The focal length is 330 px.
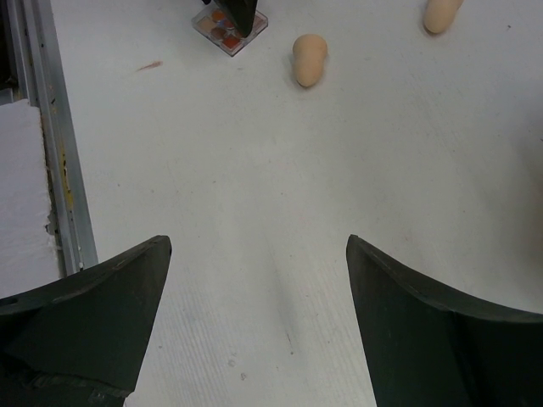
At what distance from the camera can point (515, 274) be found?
0.316 meters

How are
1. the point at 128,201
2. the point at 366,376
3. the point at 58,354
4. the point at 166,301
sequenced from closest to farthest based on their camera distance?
the point at 58,354 < the point at 366,376 < the point at 166,301 < the point at 128,201

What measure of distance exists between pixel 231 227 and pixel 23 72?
32.6cm

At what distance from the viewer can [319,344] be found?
0.303 m

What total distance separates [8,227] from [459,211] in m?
0.464

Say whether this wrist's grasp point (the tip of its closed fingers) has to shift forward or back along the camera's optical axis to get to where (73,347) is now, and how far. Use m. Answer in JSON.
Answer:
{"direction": "back", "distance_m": 0.071}

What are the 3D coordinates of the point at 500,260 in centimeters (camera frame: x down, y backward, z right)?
(5.1, -32.0, 22.2)

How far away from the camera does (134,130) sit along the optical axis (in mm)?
372

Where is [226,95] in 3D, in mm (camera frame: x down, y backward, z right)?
(-130, -382, -53)

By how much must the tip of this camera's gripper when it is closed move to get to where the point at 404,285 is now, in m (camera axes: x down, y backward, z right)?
(0.005, 0.058, 0.043)

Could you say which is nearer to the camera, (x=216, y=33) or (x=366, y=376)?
(x=366, y=376)

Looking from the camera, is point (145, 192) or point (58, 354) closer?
point (58, 354)

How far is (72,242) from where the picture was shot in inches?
13.39

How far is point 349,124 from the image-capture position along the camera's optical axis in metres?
0.367

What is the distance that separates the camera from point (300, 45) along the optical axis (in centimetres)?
36.2

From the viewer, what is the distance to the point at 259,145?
362 millimetres

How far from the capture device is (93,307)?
0.087m

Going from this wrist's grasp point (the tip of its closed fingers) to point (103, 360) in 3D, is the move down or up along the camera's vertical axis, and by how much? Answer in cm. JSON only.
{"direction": "down", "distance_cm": 2.6}

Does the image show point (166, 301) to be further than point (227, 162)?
No

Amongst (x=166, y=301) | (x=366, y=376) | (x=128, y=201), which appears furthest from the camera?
(x=128, y=201)

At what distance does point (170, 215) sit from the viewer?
0.342m

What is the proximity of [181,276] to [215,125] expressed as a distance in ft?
0.550

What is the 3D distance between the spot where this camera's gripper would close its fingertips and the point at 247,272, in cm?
18.0

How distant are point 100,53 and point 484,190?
0.468 m

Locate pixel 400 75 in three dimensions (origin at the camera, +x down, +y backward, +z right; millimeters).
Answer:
(-154, -384, 149)

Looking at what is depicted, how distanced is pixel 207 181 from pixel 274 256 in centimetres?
10.7

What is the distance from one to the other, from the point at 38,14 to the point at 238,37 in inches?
10.74
